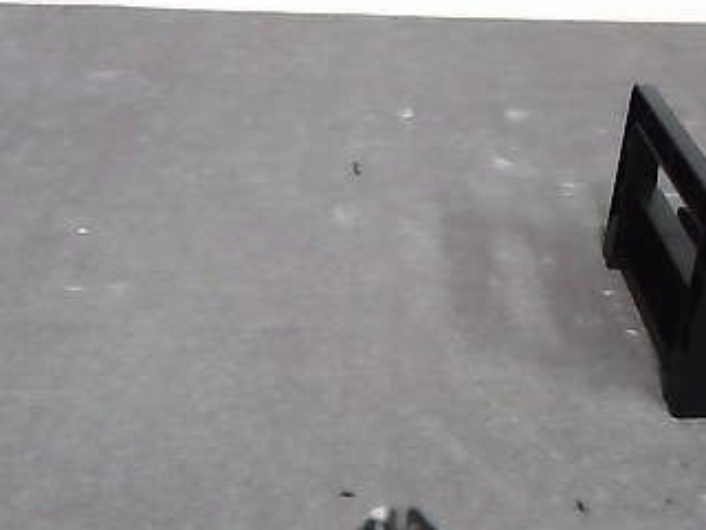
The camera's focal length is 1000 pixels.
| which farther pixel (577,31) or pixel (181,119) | pixel (577,31) |
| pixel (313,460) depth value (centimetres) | 32 |
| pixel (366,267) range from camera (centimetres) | 44 |
